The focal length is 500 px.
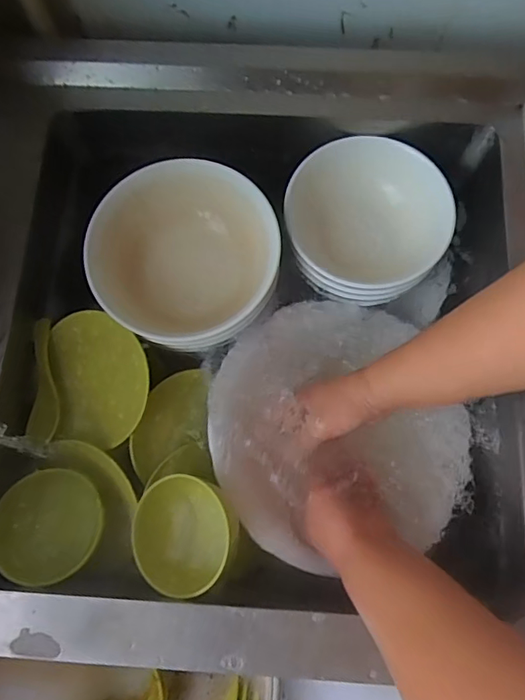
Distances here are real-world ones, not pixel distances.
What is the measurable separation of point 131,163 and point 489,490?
58.5cm

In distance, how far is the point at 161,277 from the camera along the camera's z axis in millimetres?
578

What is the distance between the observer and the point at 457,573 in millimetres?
481

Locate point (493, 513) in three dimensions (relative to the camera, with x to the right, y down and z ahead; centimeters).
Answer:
(23.0, 16.2, 49.7)

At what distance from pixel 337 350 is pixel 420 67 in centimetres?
32.8

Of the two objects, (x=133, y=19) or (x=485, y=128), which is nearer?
(x=485, y=128)

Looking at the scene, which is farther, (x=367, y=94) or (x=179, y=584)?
(x=367, y=94)

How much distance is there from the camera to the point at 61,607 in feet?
1.44

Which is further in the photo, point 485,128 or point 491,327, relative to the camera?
point 485,128

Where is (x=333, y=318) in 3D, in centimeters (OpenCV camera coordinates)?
(8.3, -3.7, 58.0)

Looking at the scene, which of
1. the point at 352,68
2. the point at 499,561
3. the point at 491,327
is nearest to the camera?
the point at 491,327

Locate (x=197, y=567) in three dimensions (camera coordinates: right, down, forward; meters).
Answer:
(-0.065, 0.215, 0.496)

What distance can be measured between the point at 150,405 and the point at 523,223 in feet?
1.53

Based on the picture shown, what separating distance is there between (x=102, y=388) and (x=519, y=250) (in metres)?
0.50

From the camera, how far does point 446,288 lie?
1.863ft

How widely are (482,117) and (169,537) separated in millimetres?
554

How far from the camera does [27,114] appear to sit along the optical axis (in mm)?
554

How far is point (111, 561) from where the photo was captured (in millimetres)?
505

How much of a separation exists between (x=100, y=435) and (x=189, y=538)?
0.465 ft

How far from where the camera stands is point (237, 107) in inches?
21.61

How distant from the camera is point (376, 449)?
52.3cm

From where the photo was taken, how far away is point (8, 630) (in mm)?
437

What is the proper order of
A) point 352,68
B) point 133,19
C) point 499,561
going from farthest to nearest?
point 133,19
point 352,68
point 499,561
